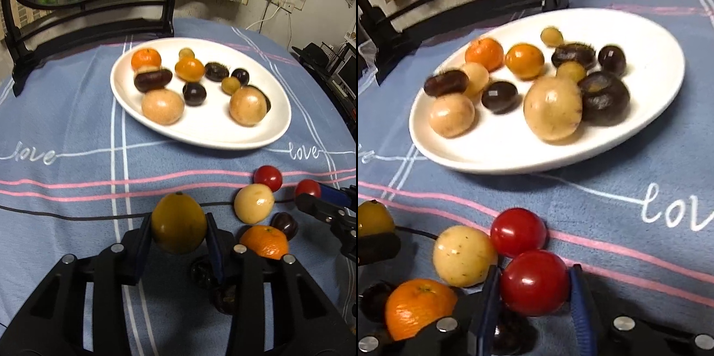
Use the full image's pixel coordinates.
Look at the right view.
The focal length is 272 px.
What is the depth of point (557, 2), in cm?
30.8
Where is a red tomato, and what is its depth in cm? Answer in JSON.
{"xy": [535, 282], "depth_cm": 10.8}
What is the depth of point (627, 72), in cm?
21.5
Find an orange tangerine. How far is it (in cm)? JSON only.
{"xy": [419, 307], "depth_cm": 12.2}
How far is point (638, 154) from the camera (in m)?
0.171
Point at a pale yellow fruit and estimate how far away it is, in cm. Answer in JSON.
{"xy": [464, 254], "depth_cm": 14.2}
